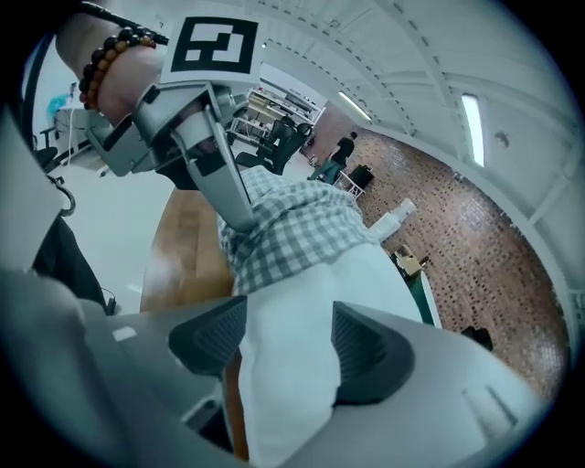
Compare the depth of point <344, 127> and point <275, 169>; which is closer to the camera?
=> Point <275, 169>
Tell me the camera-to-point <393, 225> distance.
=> ~2.49 meters
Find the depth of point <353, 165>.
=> ~4.49 meters
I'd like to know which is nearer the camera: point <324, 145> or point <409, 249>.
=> Point <409, 249>
